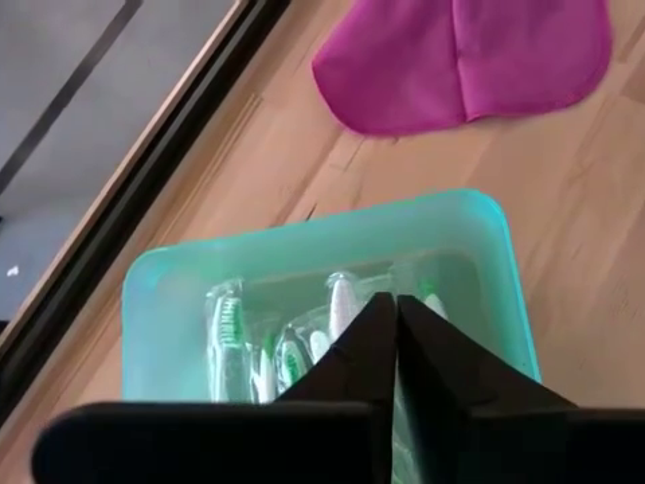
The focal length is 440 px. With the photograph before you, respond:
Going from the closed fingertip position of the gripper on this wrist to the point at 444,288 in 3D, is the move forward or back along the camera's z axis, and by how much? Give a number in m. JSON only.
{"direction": "forward", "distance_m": 0.137}

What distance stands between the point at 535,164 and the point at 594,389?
128 mm

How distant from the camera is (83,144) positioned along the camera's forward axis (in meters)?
1.552

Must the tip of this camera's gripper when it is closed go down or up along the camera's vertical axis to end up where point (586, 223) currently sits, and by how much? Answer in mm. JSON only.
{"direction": "up", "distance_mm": 30}

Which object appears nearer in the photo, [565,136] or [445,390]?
[445,390]

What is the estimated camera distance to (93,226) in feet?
0.994

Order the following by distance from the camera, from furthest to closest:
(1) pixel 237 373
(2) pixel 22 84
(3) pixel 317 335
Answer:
(2) pixel 22 84 → (1) pixel 237 373 → (3) pixel 317 335

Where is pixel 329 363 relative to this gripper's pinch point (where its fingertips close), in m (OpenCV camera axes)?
(-0.017, 0.000, -0.038)

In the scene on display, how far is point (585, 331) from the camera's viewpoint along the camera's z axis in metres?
0.219

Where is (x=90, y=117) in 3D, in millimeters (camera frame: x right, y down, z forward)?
(-810, -436, 1580)

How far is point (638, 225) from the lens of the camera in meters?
0.225

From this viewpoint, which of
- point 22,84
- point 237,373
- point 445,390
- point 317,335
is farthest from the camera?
point 22,84

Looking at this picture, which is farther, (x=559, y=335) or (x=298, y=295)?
(x=298, y=295)

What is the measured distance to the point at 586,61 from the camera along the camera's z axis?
0.841 ft

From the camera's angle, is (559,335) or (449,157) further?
(449,157)

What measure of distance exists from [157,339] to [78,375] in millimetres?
104

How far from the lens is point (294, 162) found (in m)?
0.295

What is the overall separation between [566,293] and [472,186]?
0.081 m

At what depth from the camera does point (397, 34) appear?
284 millimetres

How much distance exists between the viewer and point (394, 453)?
0.680 feet

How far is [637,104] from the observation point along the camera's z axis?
0.243 meters

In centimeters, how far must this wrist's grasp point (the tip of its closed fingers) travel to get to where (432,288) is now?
14.6

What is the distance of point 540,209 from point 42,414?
13.35 inches

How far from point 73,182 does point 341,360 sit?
1681 mm

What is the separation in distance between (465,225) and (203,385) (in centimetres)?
16.9

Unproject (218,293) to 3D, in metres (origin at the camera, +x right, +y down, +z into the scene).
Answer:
(-0.061, 0.031, 0.262)

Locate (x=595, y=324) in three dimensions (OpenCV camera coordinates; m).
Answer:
(0.145, 0.044, 0.218)
